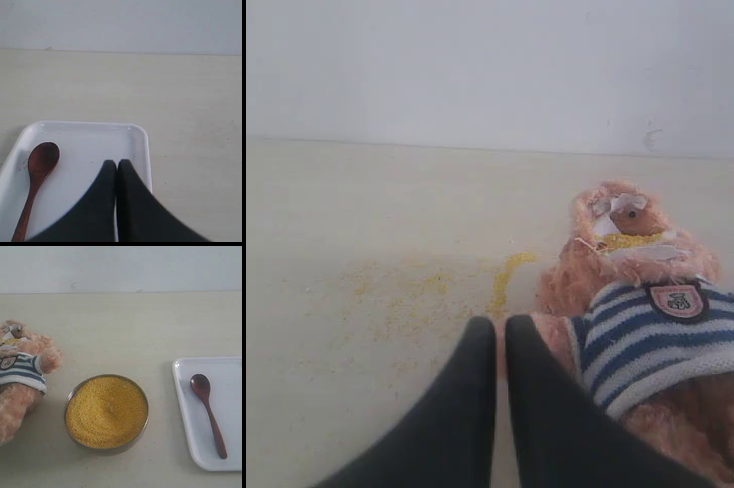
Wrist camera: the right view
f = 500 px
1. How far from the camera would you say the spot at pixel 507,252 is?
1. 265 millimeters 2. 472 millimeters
2.
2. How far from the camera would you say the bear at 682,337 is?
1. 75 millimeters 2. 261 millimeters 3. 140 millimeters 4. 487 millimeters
2.
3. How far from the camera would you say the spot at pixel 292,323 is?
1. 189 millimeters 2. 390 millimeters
2.
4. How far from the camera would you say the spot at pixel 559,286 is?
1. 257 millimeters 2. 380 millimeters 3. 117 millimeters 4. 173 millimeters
2.
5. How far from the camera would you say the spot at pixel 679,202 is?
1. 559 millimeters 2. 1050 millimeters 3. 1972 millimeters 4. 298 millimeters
1.
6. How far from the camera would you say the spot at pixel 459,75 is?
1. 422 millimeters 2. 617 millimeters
2.
